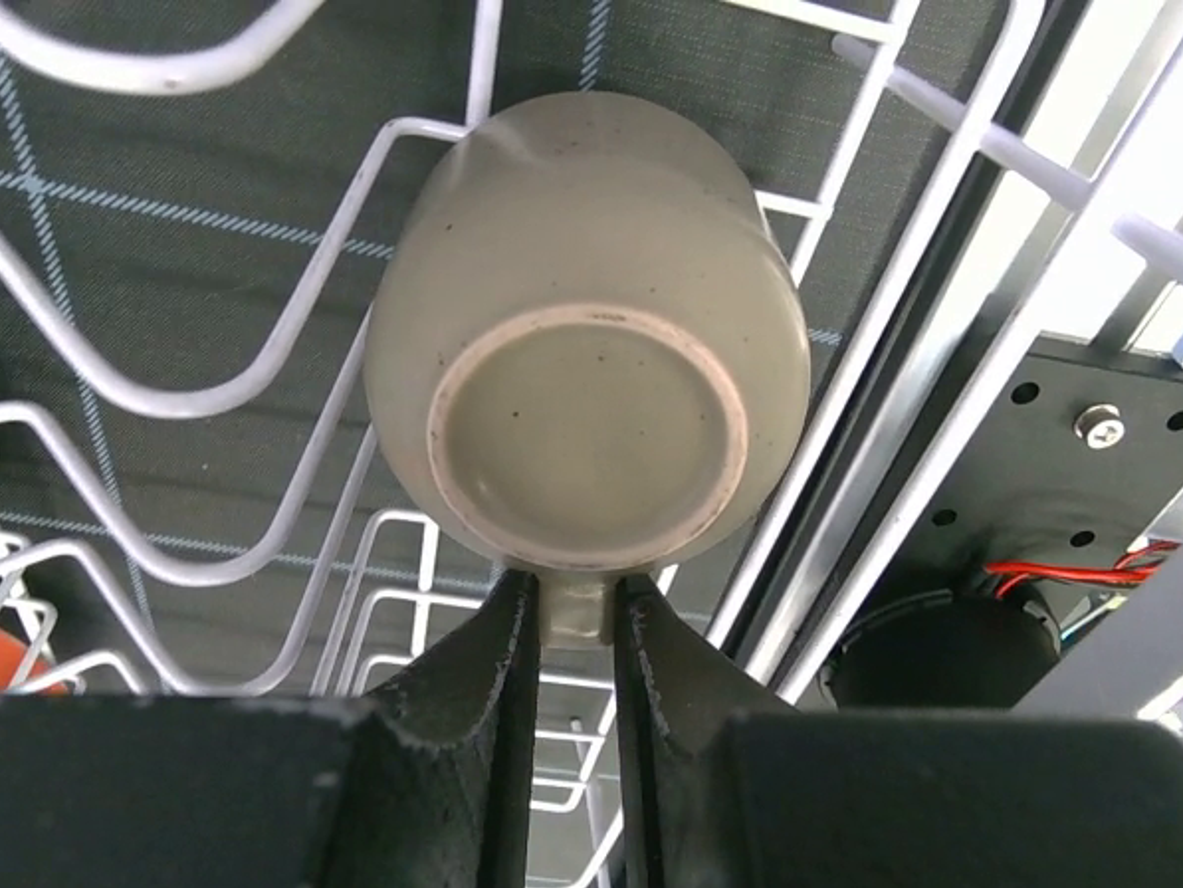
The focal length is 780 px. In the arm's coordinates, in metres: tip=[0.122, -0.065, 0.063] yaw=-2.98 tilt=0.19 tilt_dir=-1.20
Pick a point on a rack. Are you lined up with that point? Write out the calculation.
Rack: at (882, 74)
Spot straight below the gripper: (579, 568)
Error right in the picture ≈ 0.047 m
Error up in the picture ≈ 0.081 m
Picture right, in the arm's axes = (cos(yaw), sin(yaw)) = (cos(-2.98), sin(-2.98)) = (-0.987, -0.161)
Picture up, in the arm's axes = (-sin(yaw), cos(yaw)) = (0.161, -0.987)
Move = error right * picture right + error up * picture up = 0.047 * (-0.987, -0.161) + 0.081 * (0.161, -0.987) = (-0.033, -0.088) m
New position = tip + move = (0.122, -0.065) + (-0.033, -0.088) = (0.089, -0.153) m
Length of the move = sqrt((-0.033)^2 + (-0.088)^2) = 0.094 m
Lined up (within 0.02 m)? 0.094 >= 0.02, so no
